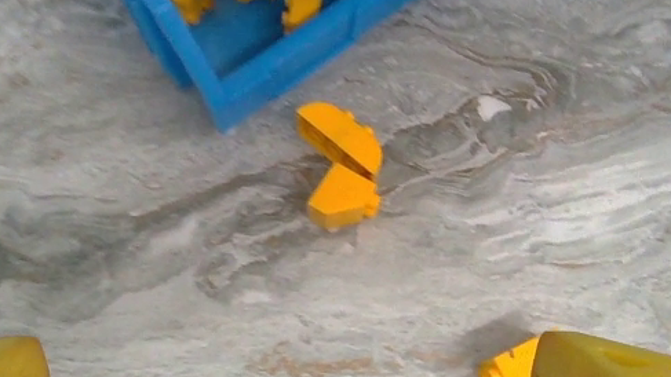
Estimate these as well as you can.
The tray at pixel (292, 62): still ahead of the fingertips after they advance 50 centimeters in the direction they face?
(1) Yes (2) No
(2) No
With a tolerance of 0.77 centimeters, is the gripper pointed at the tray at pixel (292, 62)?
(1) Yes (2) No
(2) No
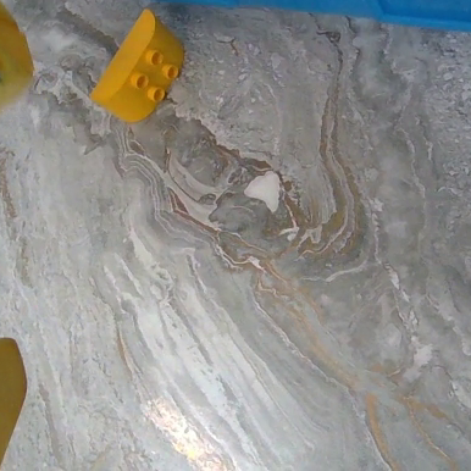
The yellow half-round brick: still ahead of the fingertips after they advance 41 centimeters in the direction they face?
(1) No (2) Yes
(1) No
